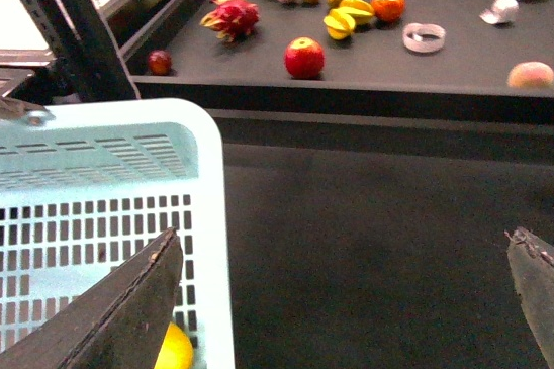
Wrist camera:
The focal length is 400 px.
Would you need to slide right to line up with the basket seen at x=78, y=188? No.
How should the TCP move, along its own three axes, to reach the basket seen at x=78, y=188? Left 26.4 cm, down 19.8 cm, forward 29.3 cm.
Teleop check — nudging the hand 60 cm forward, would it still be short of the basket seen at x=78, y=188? No.
